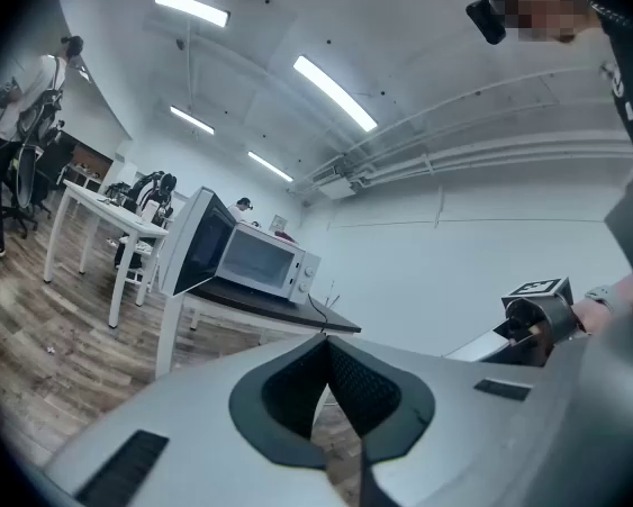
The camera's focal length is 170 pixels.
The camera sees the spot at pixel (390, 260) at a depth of 2.29m.
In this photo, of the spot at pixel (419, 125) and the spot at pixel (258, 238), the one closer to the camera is the spot at pixel (258, 238).
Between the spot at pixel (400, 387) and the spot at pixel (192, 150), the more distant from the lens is the spot at pixel (192, 150).
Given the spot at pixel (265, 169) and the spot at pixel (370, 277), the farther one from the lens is the spot at pixel (265, 169).
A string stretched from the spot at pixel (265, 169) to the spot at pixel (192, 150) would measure 1.96m.
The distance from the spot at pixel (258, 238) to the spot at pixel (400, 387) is 0.73m.
